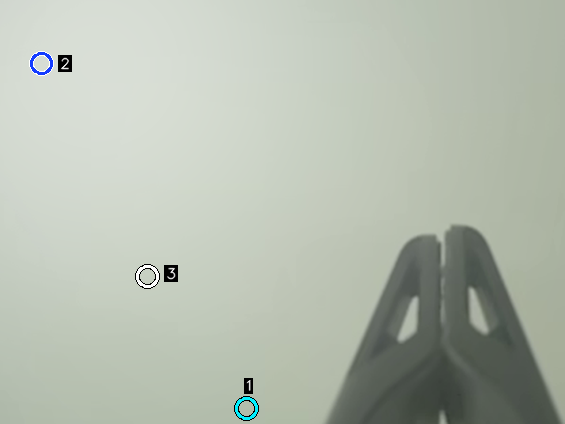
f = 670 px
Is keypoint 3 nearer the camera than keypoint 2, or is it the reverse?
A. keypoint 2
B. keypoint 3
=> A.
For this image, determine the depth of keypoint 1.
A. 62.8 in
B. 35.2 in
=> B.
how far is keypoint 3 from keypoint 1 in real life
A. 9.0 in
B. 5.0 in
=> A.
